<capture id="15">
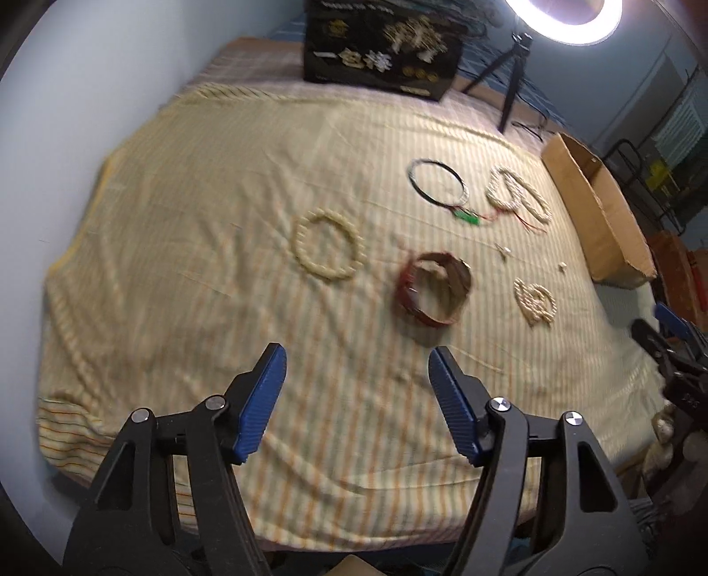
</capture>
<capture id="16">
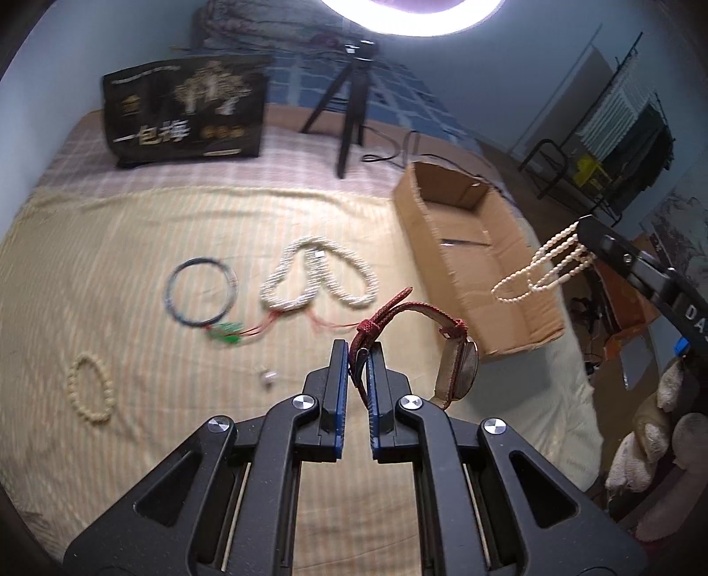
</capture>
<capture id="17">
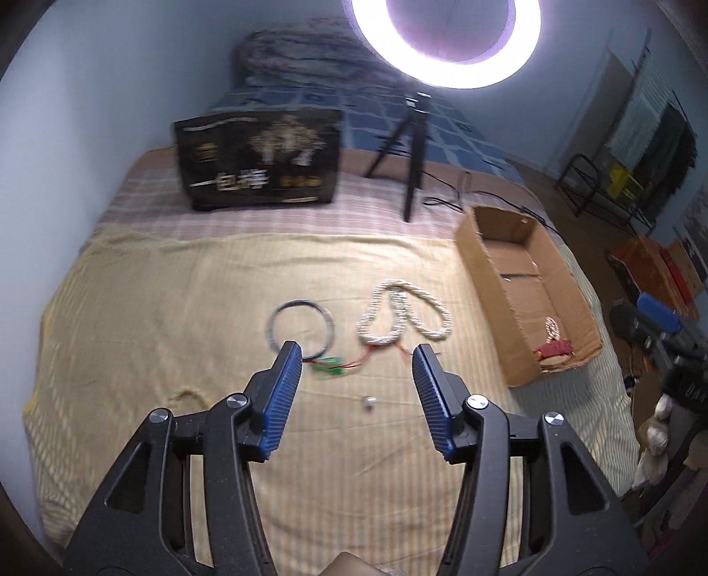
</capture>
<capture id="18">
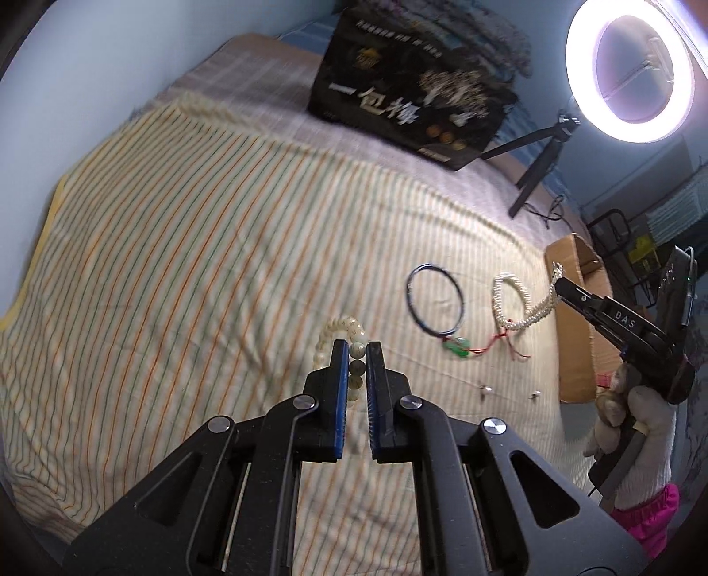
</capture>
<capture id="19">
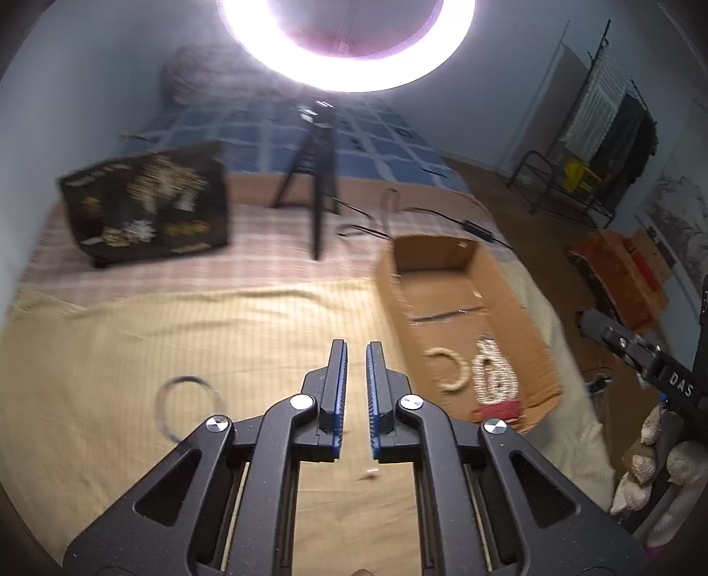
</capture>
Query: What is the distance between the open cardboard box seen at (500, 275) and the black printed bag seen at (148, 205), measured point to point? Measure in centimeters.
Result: approximately 46.8 centimetres
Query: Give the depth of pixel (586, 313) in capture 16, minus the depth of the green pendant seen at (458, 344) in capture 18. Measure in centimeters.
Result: 70.2 centimetres
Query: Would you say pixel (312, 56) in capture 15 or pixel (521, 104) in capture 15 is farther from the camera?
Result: pixel (521, 104) in capture 15
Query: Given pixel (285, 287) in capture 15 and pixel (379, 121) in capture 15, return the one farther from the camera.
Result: pixel (379, 121) in capture 15
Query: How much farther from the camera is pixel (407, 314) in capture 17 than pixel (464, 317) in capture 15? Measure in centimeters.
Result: 10.2 centimetres
